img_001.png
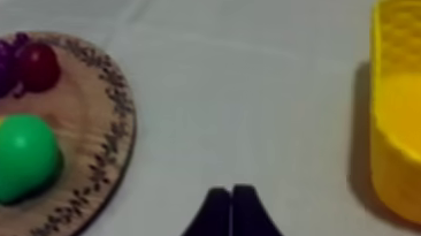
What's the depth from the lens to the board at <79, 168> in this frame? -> 39.5 cm
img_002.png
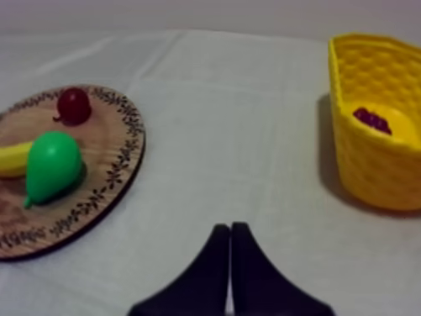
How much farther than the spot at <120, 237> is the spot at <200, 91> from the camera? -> 16.7 cm
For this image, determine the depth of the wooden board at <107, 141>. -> 39.0 cm
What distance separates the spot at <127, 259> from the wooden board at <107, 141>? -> 16.3 cm
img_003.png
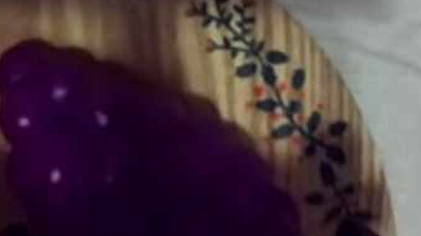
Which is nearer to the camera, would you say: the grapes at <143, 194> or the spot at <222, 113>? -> the grapes at <143, 194>
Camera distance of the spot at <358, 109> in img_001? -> 44.2 cm
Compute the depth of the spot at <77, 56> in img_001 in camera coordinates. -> 48.3 cm
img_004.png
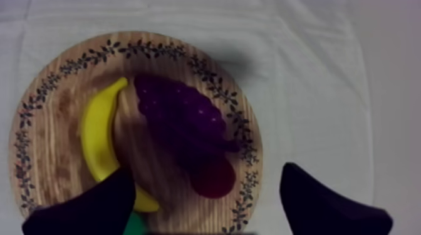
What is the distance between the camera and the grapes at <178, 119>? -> 22.8 cm
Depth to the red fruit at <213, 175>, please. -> 24.7 cm
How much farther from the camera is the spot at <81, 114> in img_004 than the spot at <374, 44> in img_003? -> 6.5 cm
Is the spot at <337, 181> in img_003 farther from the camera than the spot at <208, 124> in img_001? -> nope
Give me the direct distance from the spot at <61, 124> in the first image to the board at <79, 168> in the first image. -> 6.3 cm
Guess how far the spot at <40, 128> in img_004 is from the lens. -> 22.0 cm
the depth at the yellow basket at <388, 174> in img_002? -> 26.4 cm
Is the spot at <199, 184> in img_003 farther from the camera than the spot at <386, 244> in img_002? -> nope
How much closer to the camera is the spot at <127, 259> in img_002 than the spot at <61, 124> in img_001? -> 15.1 cm
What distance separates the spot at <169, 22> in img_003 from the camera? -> 15.1 cm
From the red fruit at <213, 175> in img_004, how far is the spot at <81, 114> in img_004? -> 16.0 cm
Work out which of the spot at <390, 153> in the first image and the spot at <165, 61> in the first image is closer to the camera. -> the spot at <390, 153> in the first image
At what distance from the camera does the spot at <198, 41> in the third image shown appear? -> 15.4 cm
